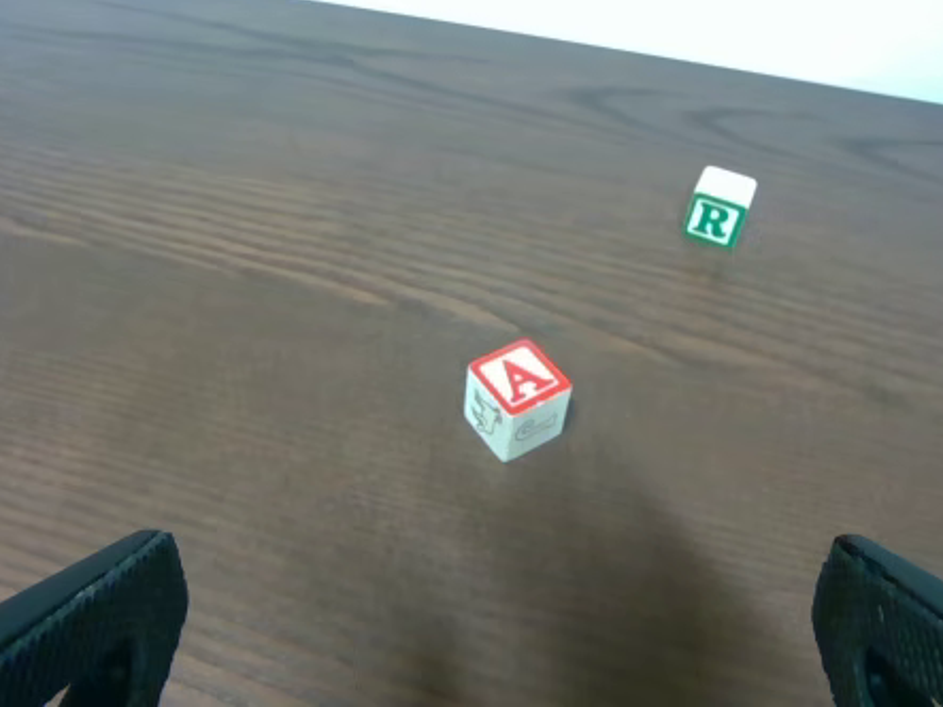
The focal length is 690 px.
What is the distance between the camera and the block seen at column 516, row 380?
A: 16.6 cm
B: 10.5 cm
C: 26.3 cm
C
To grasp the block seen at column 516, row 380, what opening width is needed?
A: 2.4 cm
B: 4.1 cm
B
